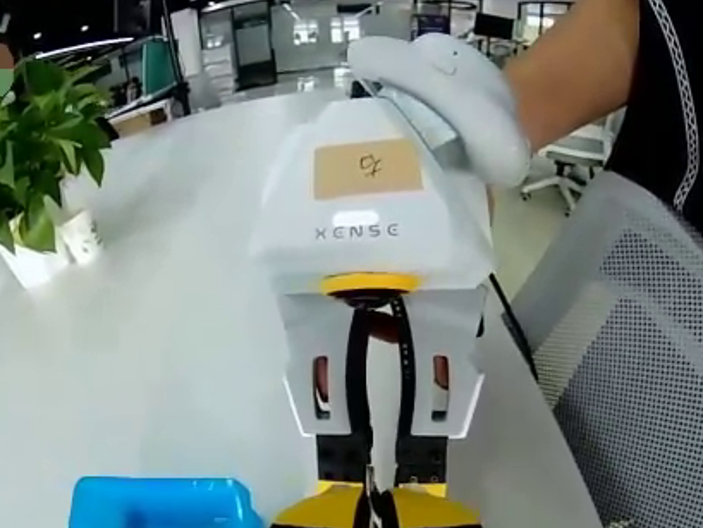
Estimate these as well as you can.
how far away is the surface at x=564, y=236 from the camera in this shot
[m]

0.266 m

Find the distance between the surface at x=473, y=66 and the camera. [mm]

81 mm

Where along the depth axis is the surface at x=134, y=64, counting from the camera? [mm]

4345 mm

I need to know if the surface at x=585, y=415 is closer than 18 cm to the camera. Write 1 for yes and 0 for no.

0

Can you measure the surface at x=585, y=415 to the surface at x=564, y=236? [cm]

14.9 cm

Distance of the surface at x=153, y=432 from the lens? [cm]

23.0 cm

